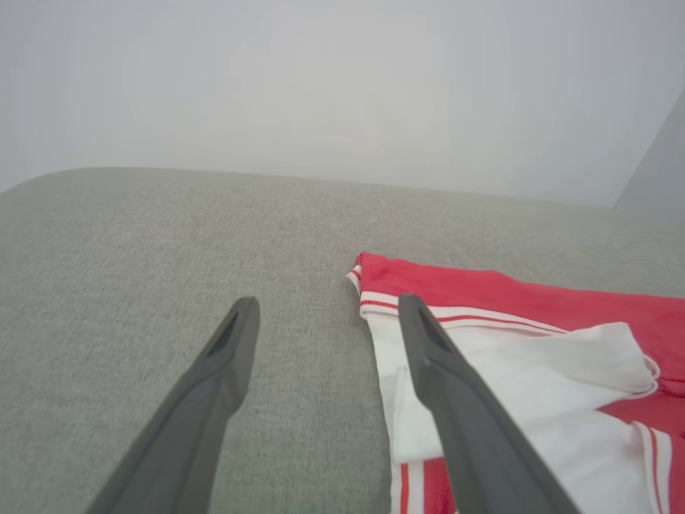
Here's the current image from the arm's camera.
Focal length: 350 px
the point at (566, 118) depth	22.8 in
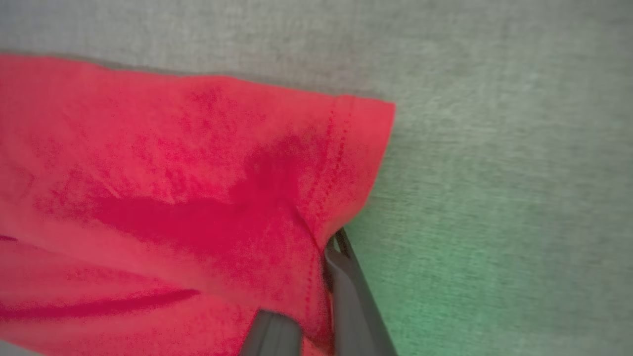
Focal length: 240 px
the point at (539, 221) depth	3.2 in
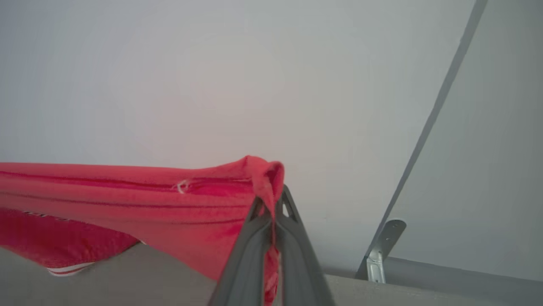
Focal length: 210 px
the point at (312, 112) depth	12.6 in
